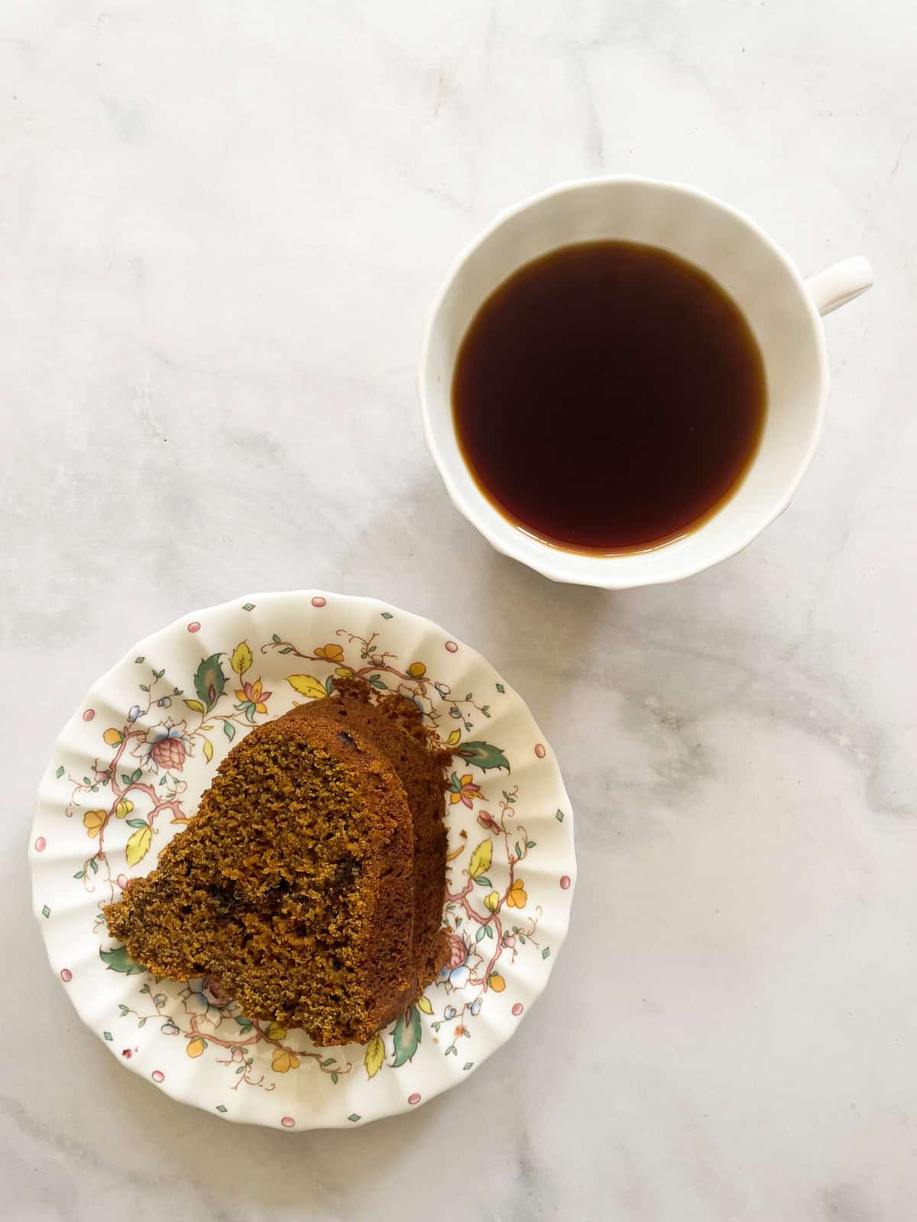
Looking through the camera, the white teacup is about 33.4 cm away.
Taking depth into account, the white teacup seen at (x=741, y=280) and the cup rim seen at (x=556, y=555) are 8.1 cm apart.
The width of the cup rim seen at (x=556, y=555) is 9.7 cm.
